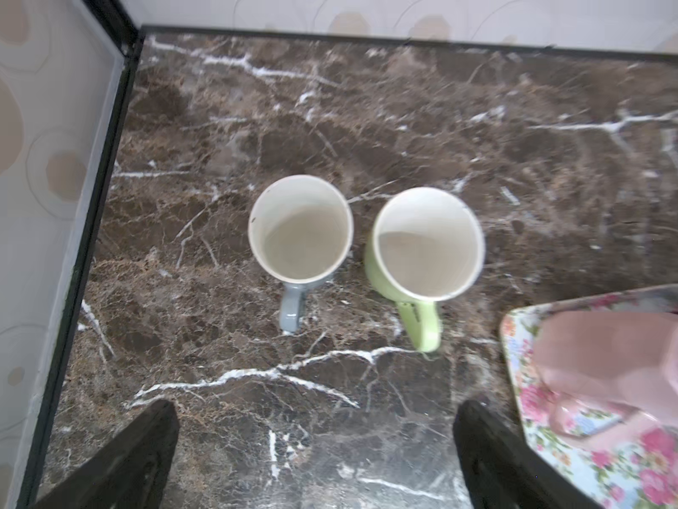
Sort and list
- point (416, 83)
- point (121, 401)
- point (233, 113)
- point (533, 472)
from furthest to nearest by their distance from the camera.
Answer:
point (416, 83)
point (233, 113)
point (121, 401)
point (533, 472)

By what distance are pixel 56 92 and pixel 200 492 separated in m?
0.45

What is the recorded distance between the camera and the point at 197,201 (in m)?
0.32

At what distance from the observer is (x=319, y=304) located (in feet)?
1.01

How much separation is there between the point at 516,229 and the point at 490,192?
48 mm

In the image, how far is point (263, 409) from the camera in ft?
0.93

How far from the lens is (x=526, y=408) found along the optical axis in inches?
11.78

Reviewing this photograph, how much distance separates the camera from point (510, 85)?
0.38 metres

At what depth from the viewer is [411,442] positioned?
0.943 feet

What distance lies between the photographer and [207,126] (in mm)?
338

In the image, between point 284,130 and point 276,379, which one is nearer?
point 276,379

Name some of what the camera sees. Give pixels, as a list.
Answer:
- small grey mug [300,238]
- taller light-green mug [425,246]

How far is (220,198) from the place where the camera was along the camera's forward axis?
32.2cm

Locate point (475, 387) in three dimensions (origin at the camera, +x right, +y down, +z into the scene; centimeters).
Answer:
(13.7, 12.7, 30.2)

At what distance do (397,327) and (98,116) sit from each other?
0.47m

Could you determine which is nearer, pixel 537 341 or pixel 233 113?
pixel 537 341

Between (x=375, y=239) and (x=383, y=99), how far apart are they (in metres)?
0.23

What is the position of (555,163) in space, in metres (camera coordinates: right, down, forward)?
(0.254, -0.100, 0.360)
